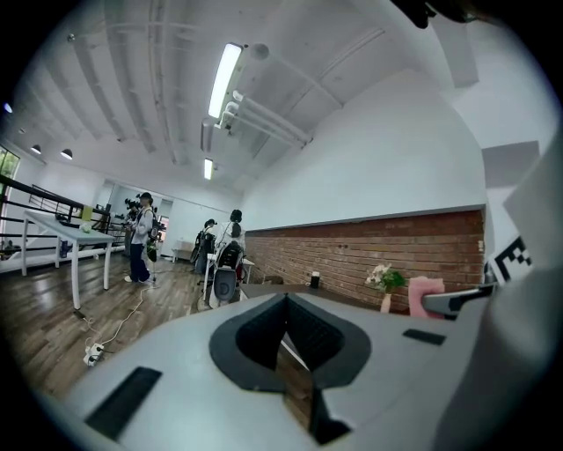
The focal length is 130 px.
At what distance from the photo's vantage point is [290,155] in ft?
7.67

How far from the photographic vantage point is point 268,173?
313.6 centimetres

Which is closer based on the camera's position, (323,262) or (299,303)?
(299,303)

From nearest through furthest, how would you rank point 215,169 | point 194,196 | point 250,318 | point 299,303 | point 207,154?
point 250,318
point 299,303
point 207,154
point 215,169
point 194,196

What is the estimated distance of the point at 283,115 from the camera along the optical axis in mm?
1782

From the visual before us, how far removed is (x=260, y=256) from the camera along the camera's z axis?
2743 mm

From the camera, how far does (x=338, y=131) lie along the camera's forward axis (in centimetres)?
137.2

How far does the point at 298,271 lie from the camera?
1647 millimetres

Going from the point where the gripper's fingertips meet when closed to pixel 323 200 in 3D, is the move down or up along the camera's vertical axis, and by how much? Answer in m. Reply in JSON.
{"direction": "up", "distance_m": 0.333}

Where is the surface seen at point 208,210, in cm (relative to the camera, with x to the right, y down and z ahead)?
(-264.7, -54.1, 426.6)

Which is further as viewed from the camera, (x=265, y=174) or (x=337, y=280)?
(x=265, y=174)

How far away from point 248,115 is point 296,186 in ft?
4.09

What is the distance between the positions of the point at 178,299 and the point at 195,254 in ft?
6.32

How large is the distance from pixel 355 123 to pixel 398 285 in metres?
1.59

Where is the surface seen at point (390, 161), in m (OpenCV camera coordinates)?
(0.827, -0.503, 0.805)

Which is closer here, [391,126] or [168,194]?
[391,126]

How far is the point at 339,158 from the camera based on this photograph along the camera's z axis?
1287 millimetres

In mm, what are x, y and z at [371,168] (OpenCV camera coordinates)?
(739, -485, 943)

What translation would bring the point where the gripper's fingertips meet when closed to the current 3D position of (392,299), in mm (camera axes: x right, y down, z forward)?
(760, 465, 595)

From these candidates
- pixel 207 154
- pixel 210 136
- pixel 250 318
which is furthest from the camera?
pixel 207 154

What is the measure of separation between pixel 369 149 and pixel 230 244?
6.268ft

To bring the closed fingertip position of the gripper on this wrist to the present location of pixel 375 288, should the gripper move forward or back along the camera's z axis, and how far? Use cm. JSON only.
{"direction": "forward", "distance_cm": 73.6}

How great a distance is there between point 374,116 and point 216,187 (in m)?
4.88

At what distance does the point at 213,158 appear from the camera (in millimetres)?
2831

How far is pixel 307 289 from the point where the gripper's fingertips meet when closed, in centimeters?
118.6

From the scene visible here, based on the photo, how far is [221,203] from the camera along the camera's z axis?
4513mm

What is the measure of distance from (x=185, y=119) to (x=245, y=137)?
1584 mm
